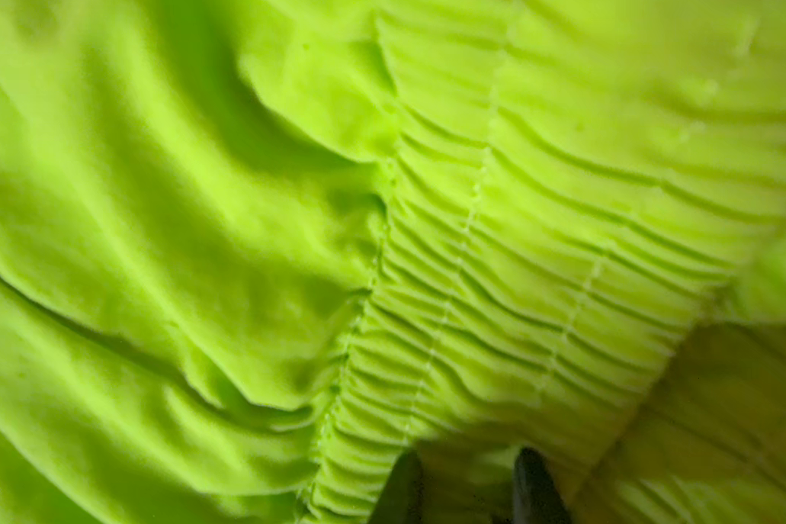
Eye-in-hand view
Prompt: Shift the hand to face the gathered waistband @ <527, 223>: how much over and up or down? Answer in a sentence.
Response: The alignment correction needed for the gathered waistband @ <527, 223> in the tool frame is 11 millimetres to the right and 50 millimetres up.

